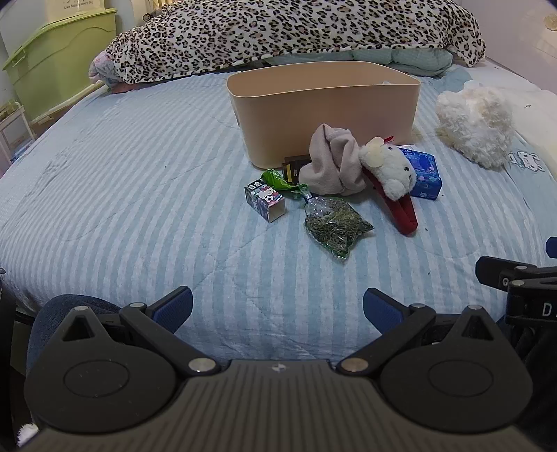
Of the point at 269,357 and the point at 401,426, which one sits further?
the point at 269,357

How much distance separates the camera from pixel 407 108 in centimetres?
33.9

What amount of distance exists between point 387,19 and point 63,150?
1.073 metres

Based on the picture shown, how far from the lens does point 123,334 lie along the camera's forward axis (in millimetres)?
79

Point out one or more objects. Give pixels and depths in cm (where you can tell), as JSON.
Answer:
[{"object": "green wrapper", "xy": [274, 181], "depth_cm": 31.1}, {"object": "blue tissue pack", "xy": [424, 171], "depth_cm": 28.4}, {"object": "fluffy white plush", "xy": [475, 121], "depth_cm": 30.6}, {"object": "green storage box", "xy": [59, 58]}, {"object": "beige cloth", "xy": [331, 163], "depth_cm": 27.8}, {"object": "leopard-print blanket", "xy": [288, 31], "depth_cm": 65.1}]

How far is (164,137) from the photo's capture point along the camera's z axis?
49.4 centimetres

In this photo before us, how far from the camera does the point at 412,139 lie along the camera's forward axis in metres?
0.410

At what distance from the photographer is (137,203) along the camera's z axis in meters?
0.357

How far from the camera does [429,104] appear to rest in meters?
0.530

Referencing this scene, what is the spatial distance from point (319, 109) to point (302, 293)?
227 mm

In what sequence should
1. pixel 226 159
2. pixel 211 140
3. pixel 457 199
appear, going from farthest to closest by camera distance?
pixel 211 140
pixel 226 159
pixel 457 199

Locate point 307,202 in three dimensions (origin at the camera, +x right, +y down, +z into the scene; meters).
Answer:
(0.032, -0.028, 0.285)

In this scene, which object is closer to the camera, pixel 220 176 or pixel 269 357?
pixel 269 357

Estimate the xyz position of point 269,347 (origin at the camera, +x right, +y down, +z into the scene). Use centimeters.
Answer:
(-0.8, 10.3, 20.7)

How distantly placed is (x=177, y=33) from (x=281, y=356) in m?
1.034

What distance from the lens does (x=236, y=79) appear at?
42.5 cm

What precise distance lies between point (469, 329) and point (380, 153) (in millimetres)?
218

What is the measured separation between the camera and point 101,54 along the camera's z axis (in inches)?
30.40
